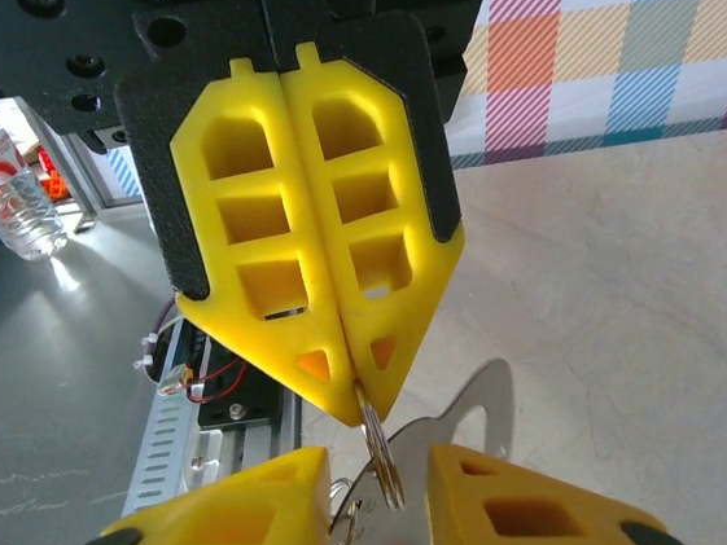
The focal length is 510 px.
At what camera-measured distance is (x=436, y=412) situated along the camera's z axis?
40.8cm

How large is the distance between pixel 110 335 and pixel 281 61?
51.4 centimetres

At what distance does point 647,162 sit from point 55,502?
72.3cm

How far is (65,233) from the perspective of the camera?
66.1 centimetres

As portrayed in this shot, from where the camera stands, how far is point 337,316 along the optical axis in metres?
0.09

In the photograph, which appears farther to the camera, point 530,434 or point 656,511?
point 530,434

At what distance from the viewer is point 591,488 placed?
0.35 metres

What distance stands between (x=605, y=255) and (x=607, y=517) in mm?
507

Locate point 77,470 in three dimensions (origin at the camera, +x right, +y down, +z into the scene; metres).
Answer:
(-0.232, 0.161, 0.409)

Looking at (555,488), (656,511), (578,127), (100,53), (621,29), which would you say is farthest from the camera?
(578,127)

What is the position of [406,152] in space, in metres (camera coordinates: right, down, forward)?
(0.007, -0.021, 0.087)

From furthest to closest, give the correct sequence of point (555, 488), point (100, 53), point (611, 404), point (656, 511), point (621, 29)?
point (621, 29), point (611, 404), point (656, 511), point (100, 53), point (555, 488)

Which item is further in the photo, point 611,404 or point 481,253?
point 481,253

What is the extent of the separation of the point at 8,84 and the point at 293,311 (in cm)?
6.8

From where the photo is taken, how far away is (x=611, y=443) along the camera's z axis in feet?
1.21

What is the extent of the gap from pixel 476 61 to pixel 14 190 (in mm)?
576

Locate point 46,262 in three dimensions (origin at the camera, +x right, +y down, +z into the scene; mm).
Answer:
(-398, -13, 638)

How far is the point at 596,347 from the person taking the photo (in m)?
0.43

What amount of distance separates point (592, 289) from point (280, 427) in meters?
0.32

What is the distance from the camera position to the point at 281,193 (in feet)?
0.28

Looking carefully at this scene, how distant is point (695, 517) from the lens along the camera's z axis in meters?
0.32

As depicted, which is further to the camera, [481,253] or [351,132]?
[481,253]

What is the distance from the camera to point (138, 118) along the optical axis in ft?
0.27
